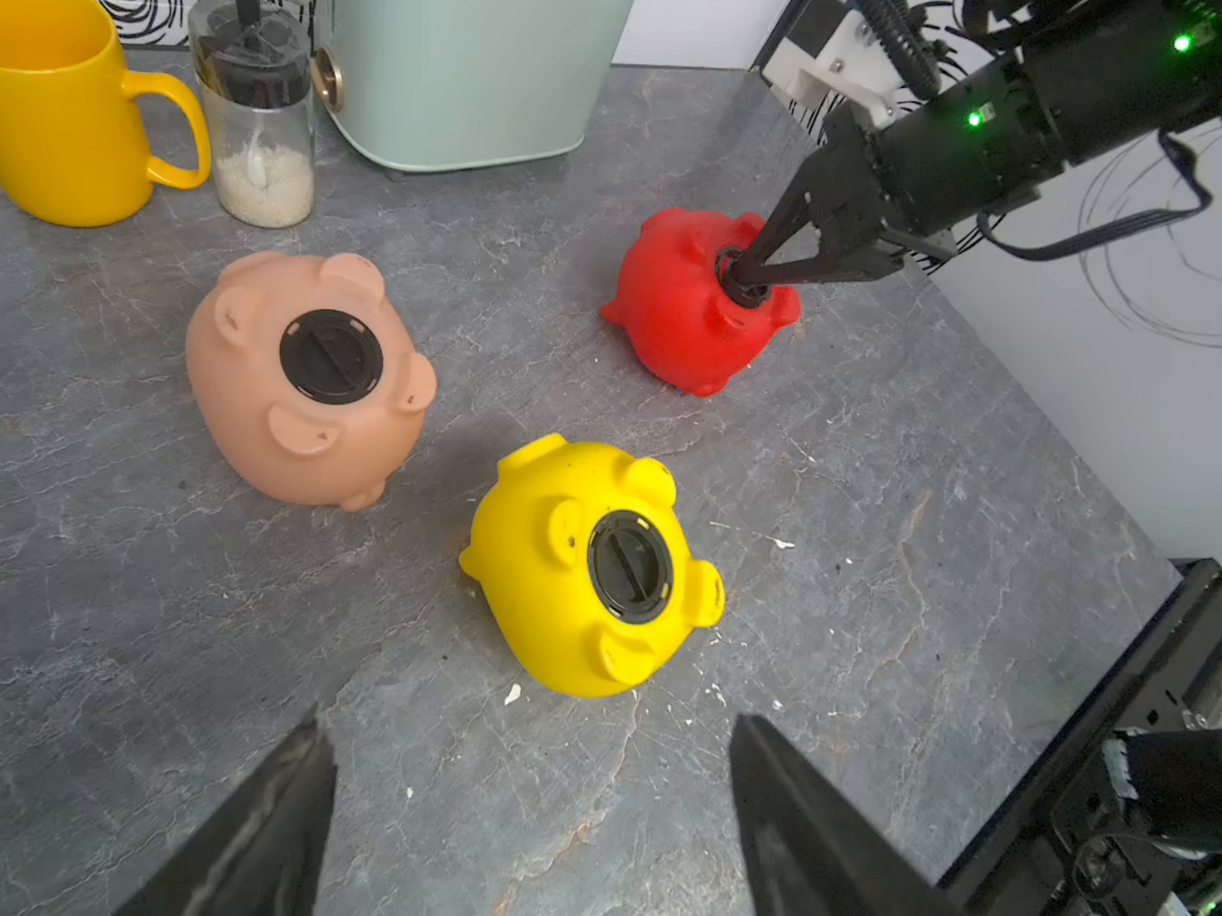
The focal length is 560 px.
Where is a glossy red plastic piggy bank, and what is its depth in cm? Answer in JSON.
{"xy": [697, 338], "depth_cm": 36.6}
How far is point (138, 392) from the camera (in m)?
0.31
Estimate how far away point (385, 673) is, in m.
0.28
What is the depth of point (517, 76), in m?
0.41
